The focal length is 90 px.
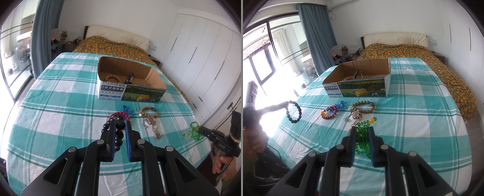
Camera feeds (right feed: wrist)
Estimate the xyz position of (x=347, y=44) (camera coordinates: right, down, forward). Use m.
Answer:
(-0.420, -1.749, 2.278)

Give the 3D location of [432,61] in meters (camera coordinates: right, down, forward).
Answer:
(1.250, -0.755, 1.148)

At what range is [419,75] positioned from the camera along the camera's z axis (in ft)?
1.318

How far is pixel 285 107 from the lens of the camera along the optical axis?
194 millimetres

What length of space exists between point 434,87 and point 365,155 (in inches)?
15.06

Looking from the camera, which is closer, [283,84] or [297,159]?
[297,159]

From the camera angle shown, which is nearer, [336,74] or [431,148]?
[431,148]

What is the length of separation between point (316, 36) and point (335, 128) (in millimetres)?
2048

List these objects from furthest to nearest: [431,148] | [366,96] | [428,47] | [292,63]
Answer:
[292,63], [428,47], [366,96], [431,148]

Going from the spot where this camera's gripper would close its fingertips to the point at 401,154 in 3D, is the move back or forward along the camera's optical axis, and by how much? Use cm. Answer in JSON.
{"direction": "back", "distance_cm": 6.4}

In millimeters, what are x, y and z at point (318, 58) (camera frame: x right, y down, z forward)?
(-922, -957, 1620)

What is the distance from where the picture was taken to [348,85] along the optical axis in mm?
346

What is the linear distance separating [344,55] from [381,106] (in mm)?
2431

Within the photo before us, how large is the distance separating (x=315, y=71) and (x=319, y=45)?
612mm

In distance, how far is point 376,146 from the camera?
0.074 m

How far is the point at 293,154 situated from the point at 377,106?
356 mm

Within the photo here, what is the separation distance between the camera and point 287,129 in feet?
1.079

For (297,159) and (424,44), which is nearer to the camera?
(297,159)

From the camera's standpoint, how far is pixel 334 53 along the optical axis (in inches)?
81.14

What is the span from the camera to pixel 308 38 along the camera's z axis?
1.289 meters

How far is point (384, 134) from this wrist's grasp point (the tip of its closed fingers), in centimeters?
12.9

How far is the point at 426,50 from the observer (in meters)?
1.501

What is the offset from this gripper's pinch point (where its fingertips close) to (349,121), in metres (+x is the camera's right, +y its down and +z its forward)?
(-0.042, 0.020, 0.166)

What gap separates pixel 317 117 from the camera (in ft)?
1.141

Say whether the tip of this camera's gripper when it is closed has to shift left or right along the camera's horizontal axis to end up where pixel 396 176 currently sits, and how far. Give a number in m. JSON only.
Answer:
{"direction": "right", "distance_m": 0.020}

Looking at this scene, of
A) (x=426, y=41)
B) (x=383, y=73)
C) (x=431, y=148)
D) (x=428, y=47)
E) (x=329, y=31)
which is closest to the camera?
(x=431, y=148)

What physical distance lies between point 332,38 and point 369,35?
1094mm
